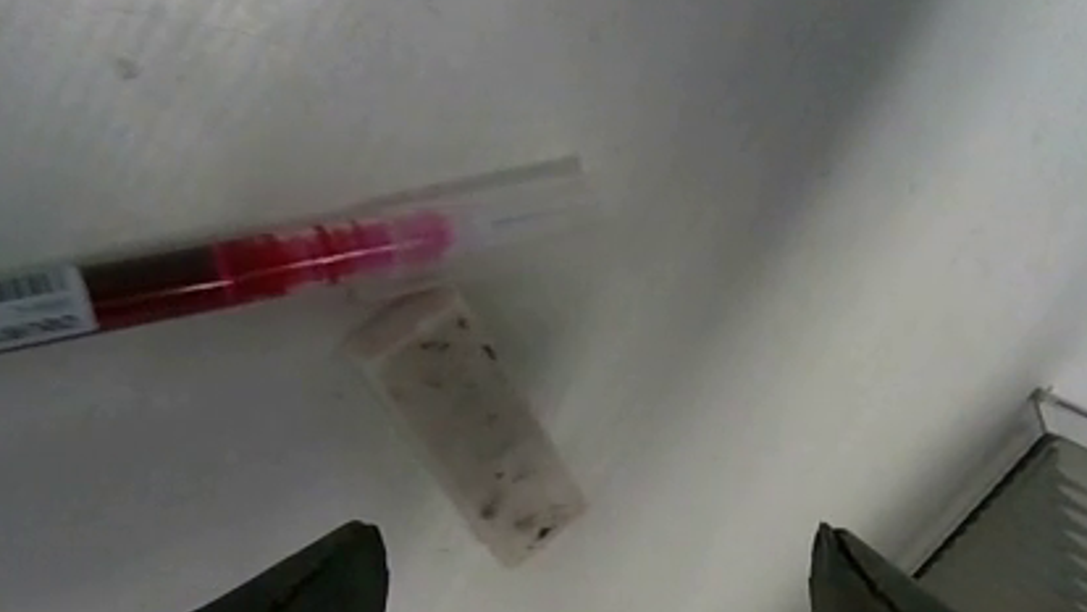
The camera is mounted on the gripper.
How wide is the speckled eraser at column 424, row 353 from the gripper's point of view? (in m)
0.020 m
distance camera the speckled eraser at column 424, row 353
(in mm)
169 mm
